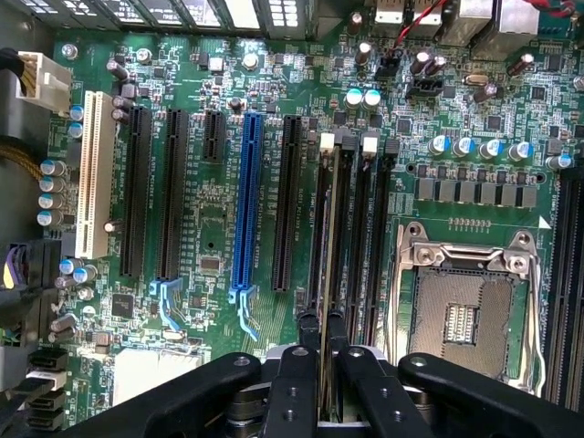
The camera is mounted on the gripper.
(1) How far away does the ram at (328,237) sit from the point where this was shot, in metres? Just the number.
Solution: 0.186
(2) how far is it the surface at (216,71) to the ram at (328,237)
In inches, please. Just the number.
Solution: 4.2
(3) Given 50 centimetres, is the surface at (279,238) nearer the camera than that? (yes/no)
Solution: yes
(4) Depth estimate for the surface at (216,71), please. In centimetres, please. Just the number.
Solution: 19.3
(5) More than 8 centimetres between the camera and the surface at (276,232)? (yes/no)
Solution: yes
